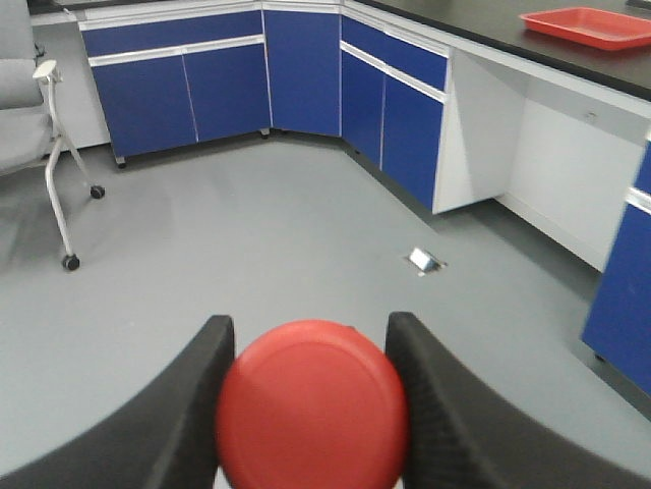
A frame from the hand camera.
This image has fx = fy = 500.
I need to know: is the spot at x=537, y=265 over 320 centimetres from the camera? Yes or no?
No

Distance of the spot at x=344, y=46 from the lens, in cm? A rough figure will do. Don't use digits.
Two hundred twenty-three centimetres

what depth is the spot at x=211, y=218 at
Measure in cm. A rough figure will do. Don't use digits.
Two hundred three centimetres

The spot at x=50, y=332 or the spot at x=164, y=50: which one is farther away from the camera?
The spot at x=164, y=50

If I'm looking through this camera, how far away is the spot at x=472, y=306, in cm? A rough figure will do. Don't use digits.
One hundred fifty-seven centimetres

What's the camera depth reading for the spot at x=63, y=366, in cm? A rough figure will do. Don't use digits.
One hundred forty-two centimetres

